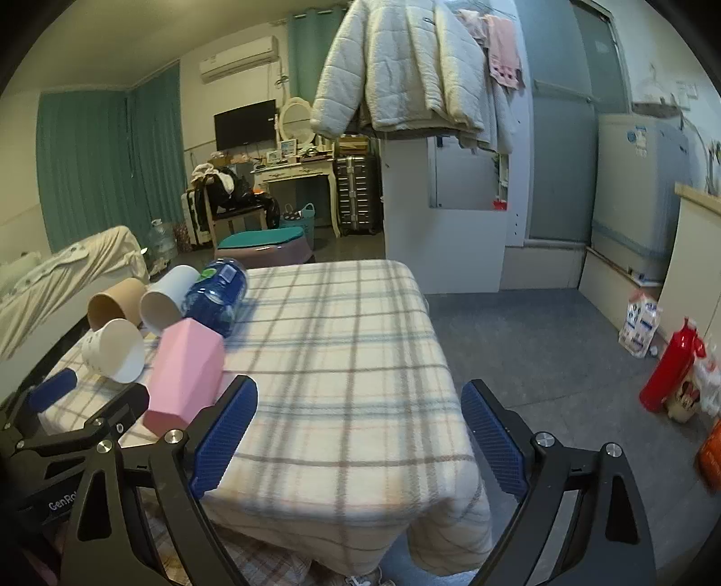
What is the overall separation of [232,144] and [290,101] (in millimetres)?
760

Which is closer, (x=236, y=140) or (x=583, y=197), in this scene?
(x=583, y=197)

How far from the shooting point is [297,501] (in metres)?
0.138

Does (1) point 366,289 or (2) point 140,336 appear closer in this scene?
(2) point 140,336

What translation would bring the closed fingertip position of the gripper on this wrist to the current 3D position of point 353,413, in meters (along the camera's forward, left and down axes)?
(0.072, 0.007, 0.048)

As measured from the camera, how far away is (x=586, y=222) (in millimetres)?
1145

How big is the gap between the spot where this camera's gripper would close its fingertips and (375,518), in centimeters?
9.6

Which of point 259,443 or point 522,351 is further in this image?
point 522,351

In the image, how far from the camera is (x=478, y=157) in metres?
2.477

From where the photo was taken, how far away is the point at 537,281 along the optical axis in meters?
1.346

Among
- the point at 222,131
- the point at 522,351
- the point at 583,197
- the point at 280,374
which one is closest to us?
the point at 280,374

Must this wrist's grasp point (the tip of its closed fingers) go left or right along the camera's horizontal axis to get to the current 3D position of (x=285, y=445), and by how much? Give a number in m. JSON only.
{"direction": "left", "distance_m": 0.055}

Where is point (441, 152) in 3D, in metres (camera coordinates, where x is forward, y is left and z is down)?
(2.434, -0.820, -1.520)

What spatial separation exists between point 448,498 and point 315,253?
6.889ft

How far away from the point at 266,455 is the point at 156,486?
0.455ft

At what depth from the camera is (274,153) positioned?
2326 mm

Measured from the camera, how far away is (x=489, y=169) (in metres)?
2.531

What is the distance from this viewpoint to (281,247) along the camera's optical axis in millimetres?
796

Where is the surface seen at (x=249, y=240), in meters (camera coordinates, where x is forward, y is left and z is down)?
(0.861, 0.370, -0.209)

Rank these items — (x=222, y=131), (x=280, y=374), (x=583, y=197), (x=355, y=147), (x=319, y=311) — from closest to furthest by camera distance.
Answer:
(x=280, y=374) → (x=319, y=311) → (x=583, y=197) → (x=355, y=147) → (x=222, y=131)

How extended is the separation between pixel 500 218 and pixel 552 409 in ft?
2.946

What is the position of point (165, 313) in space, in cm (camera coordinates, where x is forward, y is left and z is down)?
(29.8, 25.3, 1.4)

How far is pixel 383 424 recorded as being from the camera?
190 mm

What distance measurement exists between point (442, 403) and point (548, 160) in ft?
4.786

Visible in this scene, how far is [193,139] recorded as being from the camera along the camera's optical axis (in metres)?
2.371

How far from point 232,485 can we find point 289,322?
8.11 inches

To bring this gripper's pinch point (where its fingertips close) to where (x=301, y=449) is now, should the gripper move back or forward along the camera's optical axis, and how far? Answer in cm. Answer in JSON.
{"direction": "forward", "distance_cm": 4.4}
